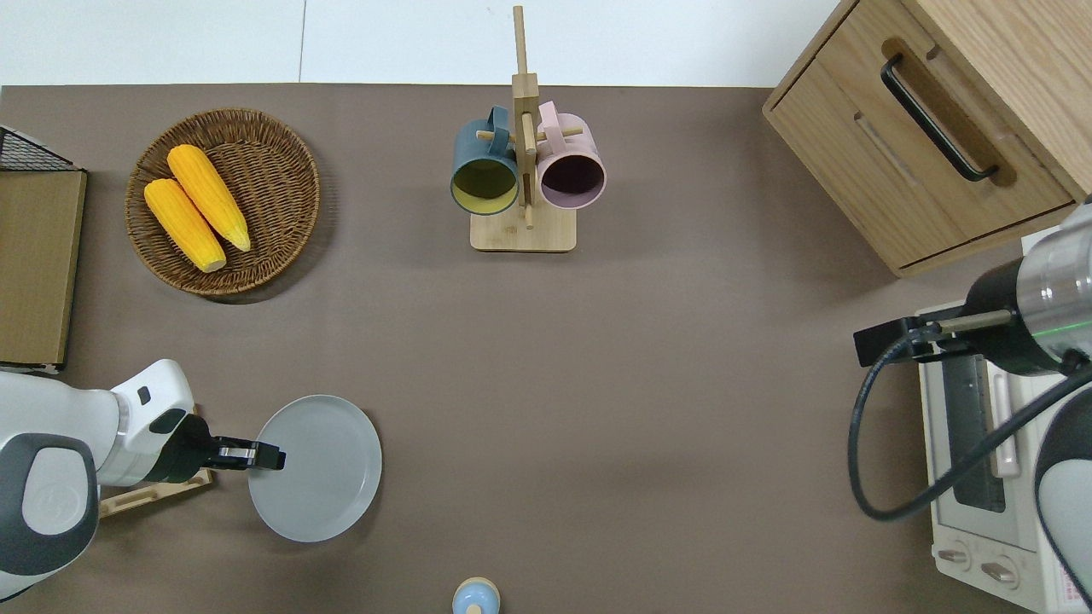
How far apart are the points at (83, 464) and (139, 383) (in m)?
0.106
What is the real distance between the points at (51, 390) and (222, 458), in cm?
17.7
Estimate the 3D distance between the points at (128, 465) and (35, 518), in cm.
11.0
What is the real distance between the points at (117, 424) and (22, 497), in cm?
10.7
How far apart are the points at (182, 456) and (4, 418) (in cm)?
16.1
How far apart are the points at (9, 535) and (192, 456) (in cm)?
18.5
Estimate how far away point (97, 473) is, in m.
0.541
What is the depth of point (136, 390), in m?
0.576
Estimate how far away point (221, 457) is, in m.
0.641
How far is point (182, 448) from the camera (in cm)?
60.6
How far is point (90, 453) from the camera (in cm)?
52.4
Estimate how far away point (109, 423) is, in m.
0.541
